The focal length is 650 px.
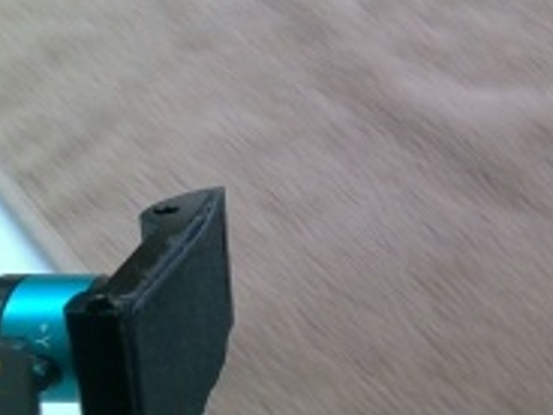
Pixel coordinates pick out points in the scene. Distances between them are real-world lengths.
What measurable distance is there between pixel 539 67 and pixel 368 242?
0.114m

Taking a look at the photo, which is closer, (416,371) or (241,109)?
(416,371)

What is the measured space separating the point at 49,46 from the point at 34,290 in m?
0.222

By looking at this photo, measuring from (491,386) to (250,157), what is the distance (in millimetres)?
116

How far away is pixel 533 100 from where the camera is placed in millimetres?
250

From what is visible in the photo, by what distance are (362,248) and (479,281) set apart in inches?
1.57

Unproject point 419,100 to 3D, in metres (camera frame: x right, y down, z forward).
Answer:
(0.057, -0.042, 0.254)

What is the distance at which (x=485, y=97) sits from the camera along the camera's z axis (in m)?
0.253

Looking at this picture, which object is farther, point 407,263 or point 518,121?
point 518,121

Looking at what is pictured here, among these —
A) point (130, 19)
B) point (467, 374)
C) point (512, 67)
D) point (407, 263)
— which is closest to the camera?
point (467, 374)

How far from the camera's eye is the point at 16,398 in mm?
68

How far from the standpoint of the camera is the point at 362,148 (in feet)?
0.794

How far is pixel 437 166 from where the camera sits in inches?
9.22

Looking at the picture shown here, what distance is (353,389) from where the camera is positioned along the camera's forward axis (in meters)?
0.189

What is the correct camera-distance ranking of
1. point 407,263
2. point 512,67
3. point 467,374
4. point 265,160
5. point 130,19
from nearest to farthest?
point 467,374, point 407,263, point 265,160, point 512,67, point 130,19

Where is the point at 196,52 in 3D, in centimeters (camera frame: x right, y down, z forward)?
(-3.2, -6.4, 27.8)

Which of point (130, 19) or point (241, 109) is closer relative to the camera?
point (241, 109)

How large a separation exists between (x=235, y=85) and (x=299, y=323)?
4.22 inches

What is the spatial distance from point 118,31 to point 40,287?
0.221m

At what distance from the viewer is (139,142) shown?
0.251m

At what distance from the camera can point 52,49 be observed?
0.284 metres

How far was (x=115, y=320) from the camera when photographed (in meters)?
0.073

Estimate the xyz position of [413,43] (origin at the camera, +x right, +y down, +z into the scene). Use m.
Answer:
(0.059, -0.070, 0.274)
